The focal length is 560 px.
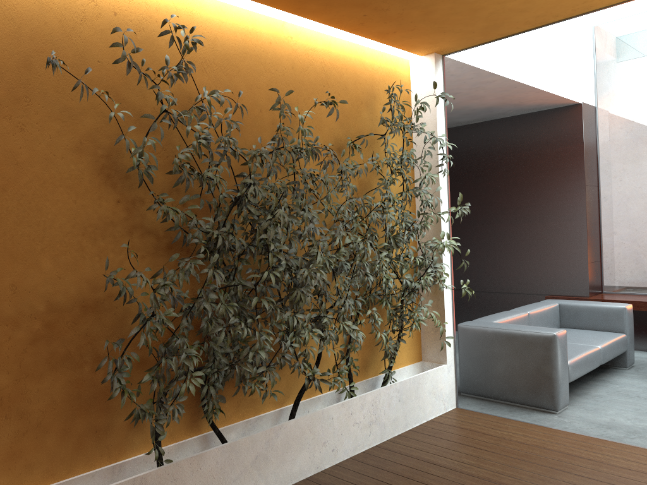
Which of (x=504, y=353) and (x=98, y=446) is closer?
(x=98, y=446)

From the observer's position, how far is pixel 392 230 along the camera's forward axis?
428 cm

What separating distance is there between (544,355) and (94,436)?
3417mm

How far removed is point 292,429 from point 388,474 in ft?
2.23

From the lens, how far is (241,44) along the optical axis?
140 inches

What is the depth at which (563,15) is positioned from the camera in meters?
3.93

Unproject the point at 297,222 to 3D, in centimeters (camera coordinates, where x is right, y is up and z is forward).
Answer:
(-16, 12, 337)

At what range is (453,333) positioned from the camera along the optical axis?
476 cm

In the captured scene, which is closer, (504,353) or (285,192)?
(285,192)

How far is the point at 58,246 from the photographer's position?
108 inches

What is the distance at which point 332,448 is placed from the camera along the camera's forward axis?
146 inches

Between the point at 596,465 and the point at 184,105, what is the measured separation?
3.36 m

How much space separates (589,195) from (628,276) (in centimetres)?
114

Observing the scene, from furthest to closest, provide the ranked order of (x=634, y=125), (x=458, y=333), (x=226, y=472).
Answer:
(x=634, y=125) > (x=458, y=333) > (x=226, y=472)

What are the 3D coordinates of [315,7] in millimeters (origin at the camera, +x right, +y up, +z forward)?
(-51, 1511, 3608)

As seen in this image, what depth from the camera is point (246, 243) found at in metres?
3.21

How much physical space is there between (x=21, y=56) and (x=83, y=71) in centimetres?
29

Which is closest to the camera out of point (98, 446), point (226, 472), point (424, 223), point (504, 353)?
point (98, 446)

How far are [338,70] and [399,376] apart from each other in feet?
8.11

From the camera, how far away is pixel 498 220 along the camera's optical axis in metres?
7.74

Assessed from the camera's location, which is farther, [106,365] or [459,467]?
[459,467]

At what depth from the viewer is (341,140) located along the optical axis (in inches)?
165

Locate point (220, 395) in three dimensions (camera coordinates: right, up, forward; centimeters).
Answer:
(-60, -90, 329)
